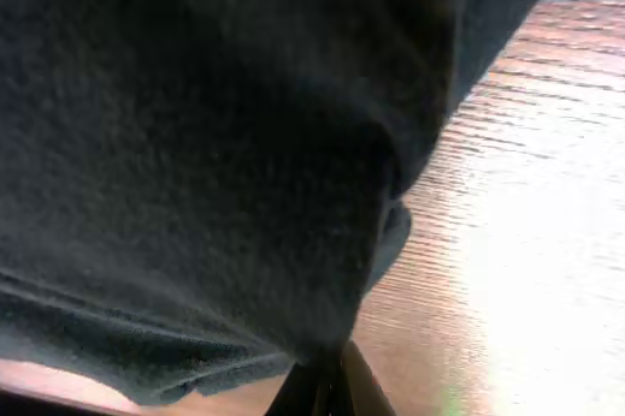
fingertip offset to the fabric at [189, 180] ... left: 1.3 inches, up: 1.5 inches, forward: 0.7 inches
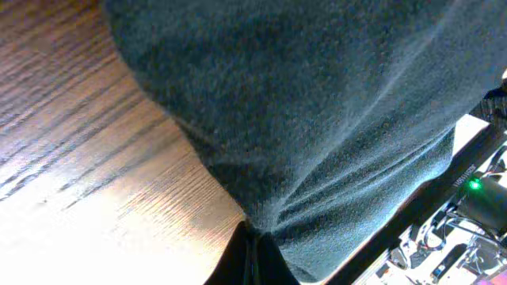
fingertip offset to the fabric at [318, 103] ... right: 0.9 inches, up: 1.8 inches, forward: 0.7 inches
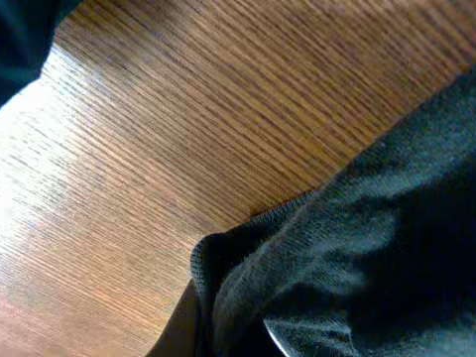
fingertip offset to the bunched hem at [297, 259] ... right: 0.9 inches, up: 0.5 inches, back: 0.0 inches
